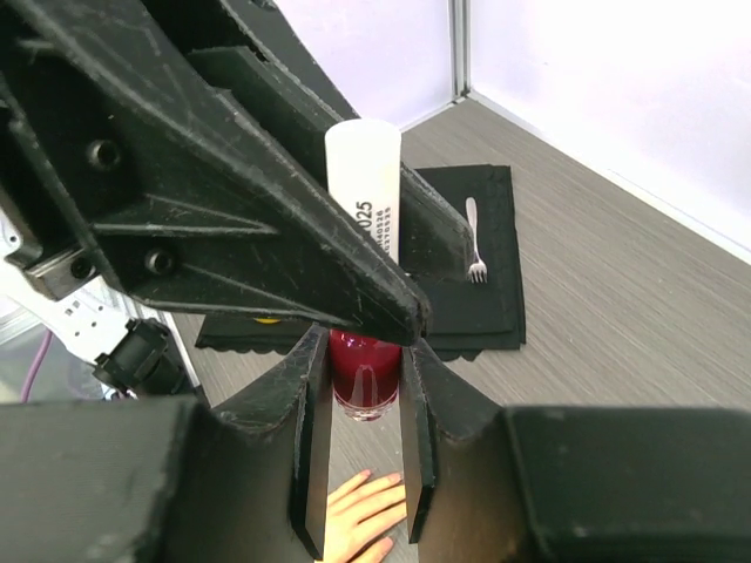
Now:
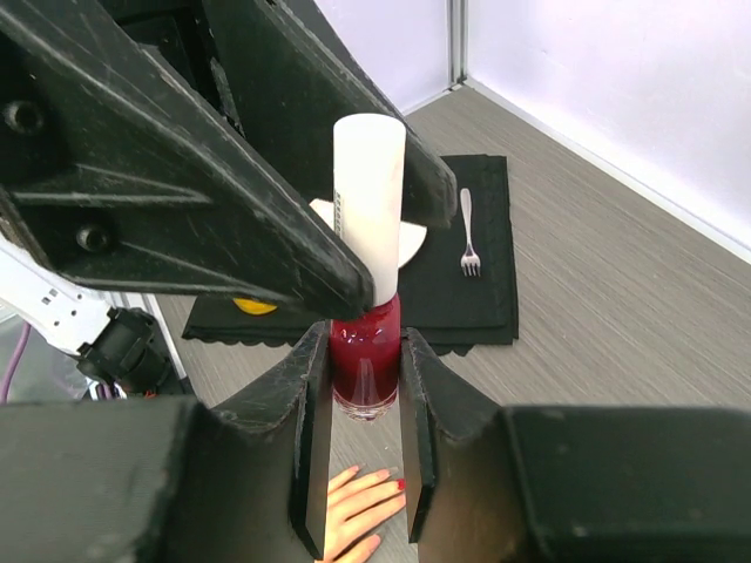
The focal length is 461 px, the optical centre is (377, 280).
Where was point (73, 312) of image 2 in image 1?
[93, 323]
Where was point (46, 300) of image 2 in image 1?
[69, 311]
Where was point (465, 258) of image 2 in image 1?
[472, 266]
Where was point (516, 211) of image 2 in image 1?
[521, 219]
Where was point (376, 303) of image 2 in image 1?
moved
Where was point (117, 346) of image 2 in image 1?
[133, 357]
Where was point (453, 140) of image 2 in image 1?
[458, 151]
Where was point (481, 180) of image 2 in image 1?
[486, 189]
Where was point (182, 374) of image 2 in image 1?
[196, 383]
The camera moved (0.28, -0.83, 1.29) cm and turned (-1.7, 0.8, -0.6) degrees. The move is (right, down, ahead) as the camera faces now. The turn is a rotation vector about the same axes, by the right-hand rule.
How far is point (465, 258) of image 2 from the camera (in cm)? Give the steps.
In image 1: (472, 266)
Lens distortion: small
Without the rotation = (472, 266) rotated by (1.7, -0.8, 0.6) degrees = (466, 253)
Disparity in y = 253 - 258 = -5 px, too small to triangulate
Estimated depth ≈ 65.7 cm
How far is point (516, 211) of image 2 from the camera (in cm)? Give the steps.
In image 1: (521, 219)
Lens distortion: small
Without the rotation = (521, 219) rotated by (1.7, -0.8, 0.6) degrees = (515, 207)
Disparity in y = 207 - 211 = -4 px, too small to triangulate
Estimated depth ≈ 71.1 cm
